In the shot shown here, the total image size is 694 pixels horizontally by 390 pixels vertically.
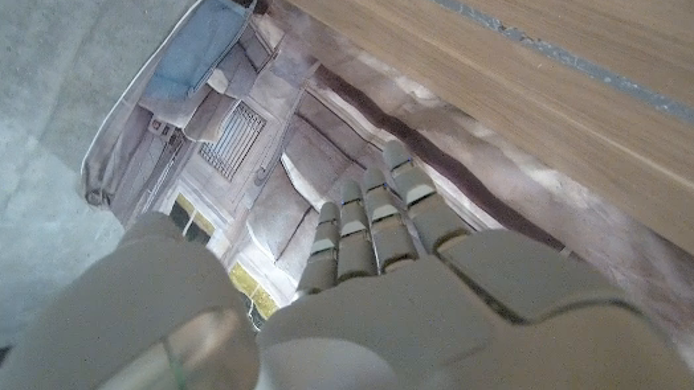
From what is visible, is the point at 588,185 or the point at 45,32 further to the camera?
the point at 45,32

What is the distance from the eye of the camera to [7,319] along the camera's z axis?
952 millimetres

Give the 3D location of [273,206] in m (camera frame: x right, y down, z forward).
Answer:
(-0.160, 0.025, 0.627)

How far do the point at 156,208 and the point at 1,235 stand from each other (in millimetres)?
460

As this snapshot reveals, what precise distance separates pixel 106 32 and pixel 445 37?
835 millimetres

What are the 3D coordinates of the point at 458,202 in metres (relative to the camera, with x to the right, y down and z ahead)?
(0.200, 0.015, 0.554)

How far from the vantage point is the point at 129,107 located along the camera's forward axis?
878 millimetres

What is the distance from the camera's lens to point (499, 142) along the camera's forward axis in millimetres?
542

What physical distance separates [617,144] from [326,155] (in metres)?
0.430

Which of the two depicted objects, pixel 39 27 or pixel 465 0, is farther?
pixel 39 27

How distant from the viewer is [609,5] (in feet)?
0.752

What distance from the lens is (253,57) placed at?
783 mm

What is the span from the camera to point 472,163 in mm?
550

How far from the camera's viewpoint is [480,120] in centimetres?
55.2

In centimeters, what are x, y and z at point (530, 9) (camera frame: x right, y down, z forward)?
(15.8, -14.7, 27.9)

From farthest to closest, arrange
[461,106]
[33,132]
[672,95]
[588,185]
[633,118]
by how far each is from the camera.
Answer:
[33,132]
[461,106]
[588,185]
[633,118]
[672,95]

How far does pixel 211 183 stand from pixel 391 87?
1.709 ft

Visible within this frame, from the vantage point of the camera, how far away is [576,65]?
0.969 ft

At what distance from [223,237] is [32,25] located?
1.947 ft

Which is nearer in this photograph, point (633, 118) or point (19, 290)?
point (633, 118)

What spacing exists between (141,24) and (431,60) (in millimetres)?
782

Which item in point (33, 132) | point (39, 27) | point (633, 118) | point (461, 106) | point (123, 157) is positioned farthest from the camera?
point (123, 157)

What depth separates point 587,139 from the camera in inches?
14.96
